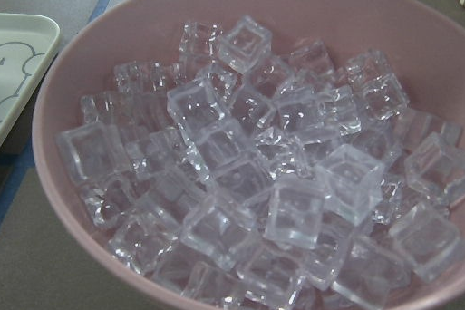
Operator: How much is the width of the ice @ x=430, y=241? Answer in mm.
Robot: 24 mm
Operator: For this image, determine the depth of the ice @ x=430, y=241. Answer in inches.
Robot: 6.6 in
